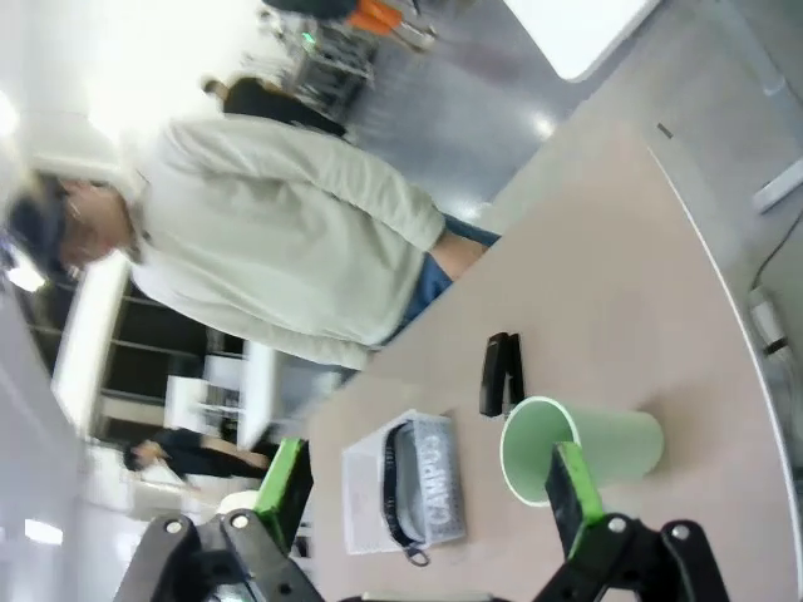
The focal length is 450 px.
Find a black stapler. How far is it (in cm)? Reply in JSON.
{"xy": [503, 370], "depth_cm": 57.3}
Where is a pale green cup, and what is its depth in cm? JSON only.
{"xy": [620, 442], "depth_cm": 33.4}
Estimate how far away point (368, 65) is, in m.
4.443
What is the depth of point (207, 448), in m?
2.473
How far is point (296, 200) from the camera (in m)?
0.775
